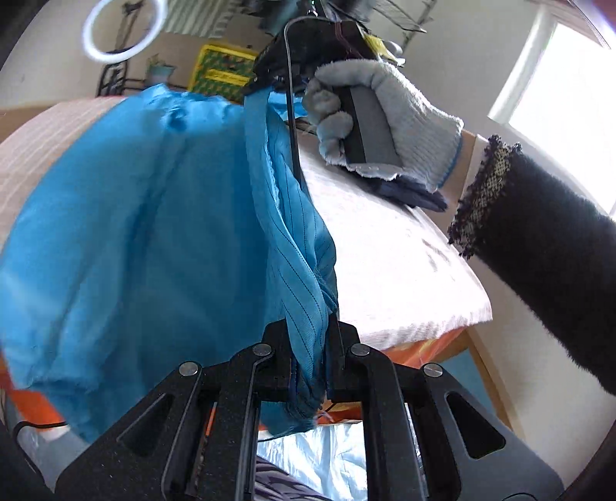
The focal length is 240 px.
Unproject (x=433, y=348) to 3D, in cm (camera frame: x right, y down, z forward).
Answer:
(25.0, 21.0, 40.4)

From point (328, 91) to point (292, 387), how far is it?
0.181 metres

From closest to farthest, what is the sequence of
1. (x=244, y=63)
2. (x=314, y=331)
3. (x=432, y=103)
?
(x=314, y=331), (x=244, y=63), (x=432, y=103)

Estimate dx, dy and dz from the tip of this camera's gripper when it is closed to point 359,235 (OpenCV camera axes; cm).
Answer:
(7.3, -4.8, 21.3)

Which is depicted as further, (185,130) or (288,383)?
(185,130)

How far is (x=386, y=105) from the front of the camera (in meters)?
0.128

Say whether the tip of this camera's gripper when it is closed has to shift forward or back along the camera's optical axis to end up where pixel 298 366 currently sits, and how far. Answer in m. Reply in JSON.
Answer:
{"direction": "back", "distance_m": 0.053}

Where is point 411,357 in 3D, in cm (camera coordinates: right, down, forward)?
(17.6, 19.5, 35.3)

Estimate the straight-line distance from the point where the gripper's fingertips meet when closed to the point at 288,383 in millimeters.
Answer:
67

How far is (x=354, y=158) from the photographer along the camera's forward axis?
0.148 m

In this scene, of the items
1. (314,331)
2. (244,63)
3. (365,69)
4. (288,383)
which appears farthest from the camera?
(244,63)

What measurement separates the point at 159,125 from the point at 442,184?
0.408 metres

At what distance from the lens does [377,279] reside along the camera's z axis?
285 millimetres

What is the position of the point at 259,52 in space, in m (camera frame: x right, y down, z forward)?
(-0.254, -0.965, 0.889)

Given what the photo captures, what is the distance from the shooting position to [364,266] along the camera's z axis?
291 millimetres

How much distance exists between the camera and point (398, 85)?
119 mm

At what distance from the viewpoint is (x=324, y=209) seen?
0.351 meters

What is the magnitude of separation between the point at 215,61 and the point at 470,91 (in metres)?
1.368

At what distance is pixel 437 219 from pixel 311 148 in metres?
0.899

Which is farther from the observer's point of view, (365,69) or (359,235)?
(359,235)

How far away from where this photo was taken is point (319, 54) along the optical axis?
0.151 m

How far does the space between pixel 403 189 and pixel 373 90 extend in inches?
17.32

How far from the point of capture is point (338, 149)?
15.9cm

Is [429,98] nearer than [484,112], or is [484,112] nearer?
[484,112]

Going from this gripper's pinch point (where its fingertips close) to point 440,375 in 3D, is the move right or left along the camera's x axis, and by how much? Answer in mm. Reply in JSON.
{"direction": "right", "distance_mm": 42}

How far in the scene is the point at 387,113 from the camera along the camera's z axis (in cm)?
13.1
